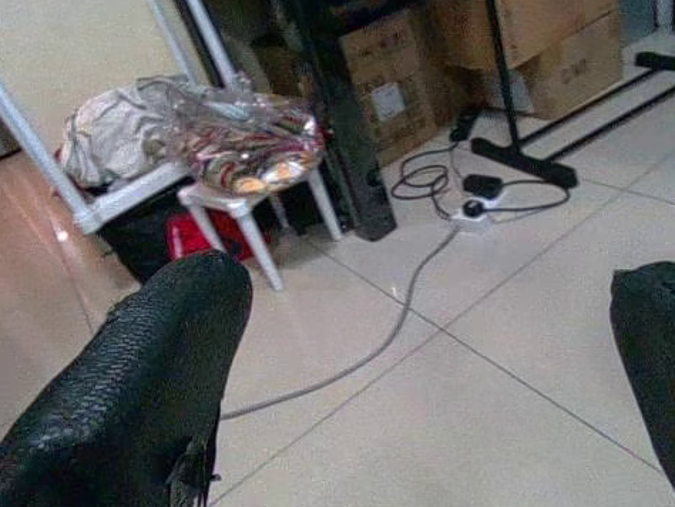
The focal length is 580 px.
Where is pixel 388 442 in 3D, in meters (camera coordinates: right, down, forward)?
(0.080, 0.292, 0.905)

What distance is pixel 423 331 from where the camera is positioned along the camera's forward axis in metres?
1.062

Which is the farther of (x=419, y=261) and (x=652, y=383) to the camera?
(x=419, y=261)

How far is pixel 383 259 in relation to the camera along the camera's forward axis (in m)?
1.275

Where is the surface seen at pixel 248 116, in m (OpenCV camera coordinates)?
(-0.166, -0.260, 1.114)

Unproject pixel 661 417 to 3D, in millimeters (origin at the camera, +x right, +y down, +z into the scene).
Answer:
(48, 24, 82)

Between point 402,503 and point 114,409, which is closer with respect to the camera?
point 114,409

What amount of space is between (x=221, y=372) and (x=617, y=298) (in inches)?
2.65

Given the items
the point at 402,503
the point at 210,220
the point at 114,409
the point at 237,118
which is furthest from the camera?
the point at 210,220

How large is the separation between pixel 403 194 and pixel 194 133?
544 mm

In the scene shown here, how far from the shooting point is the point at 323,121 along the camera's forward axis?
1.230 meters

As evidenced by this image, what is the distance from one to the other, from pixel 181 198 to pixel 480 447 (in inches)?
33.12

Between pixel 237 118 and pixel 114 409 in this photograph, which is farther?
pixel 237 118

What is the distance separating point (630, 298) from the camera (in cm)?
9.2

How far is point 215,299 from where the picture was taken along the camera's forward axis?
85mm

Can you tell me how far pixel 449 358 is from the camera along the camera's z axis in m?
0.992

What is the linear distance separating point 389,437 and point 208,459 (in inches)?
33.87

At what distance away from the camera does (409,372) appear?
997 millimetres

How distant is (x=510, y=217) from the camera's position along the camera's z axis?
1.247 m

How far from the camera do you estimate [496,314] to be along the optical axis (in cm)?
103.2

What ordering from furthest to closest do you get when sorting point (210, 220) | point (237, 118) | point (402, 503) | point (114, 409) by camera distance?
point (210, 220) → point (237, 118) → point (402, 503) → point (114, 409)

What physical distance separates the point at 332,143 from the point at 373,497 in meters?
0.717

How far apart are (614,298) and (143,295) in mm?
78
